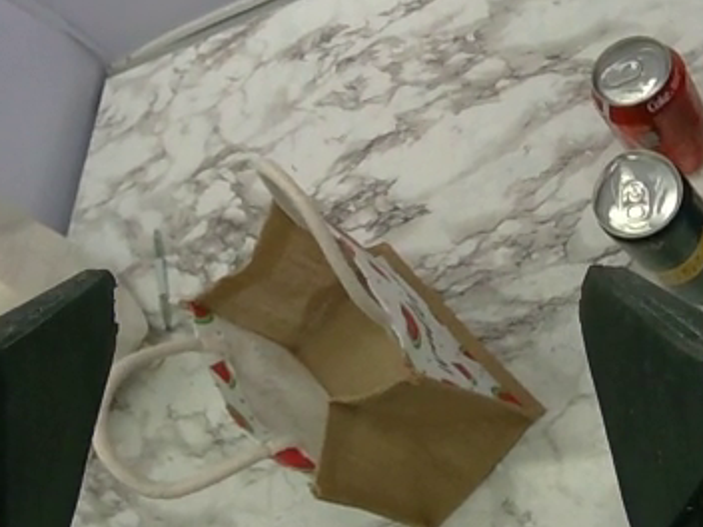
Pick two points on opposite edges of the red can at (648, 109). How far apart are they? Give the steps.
Actual size: about 5.9 cm
Opposite edges: (612, 128), (694, 87)
Size in pixels = sqrt((694 - 612)^2 + (128 - 87)^2) = 92 px
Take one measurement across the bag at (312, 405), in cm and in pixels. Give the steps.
Actual size: about 24.2 cm
Opposite edges: (194, 320), (455, 508)
Size in pixels = sqrt((455 - 194)^2 + (508 - 320)^2) = 322 px
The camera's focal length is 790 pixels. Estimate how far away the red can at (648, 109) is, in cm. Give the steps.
Depth = focal length * actual size / size in pixels = 790 * 5.9 / 92 = 50.7 cm
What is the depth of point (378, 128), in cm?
79.5
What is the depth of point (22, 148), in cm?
103.2
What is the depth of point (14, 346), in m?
0.11
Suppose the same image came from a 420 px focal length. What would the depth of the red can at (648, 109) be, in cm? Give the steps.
Depth = focal length * actual size / size in pixels = 420 * 5.9 / 92 = 26.9 cm
